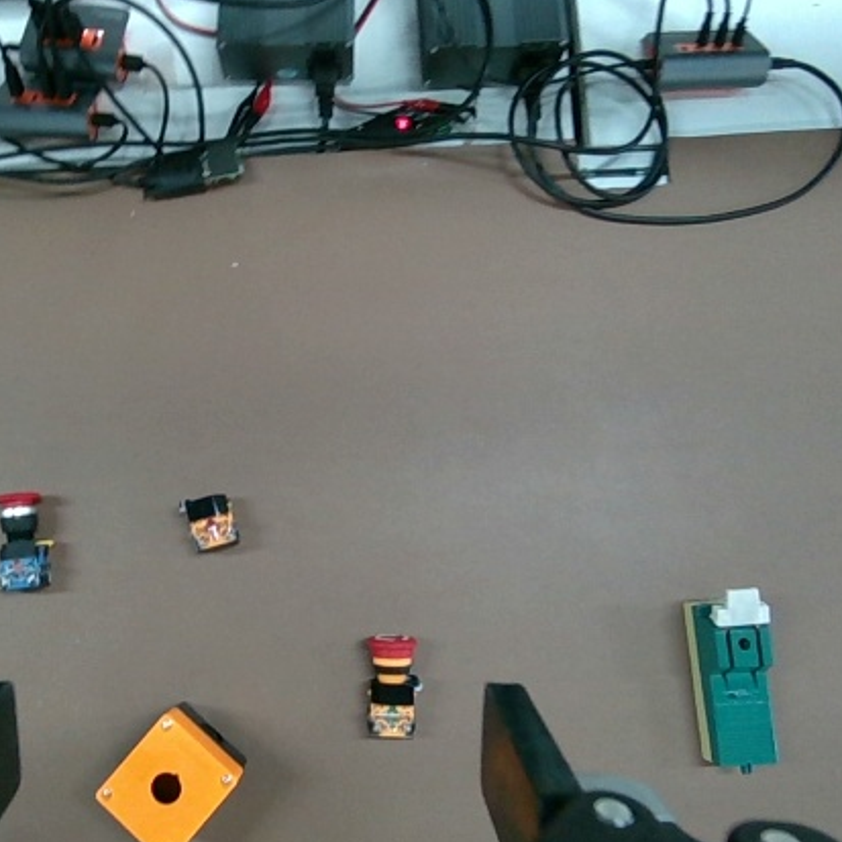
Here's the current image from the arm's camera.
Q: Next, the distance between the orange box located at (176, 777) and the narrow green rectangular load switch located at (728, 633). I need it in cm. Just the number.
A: 41.6
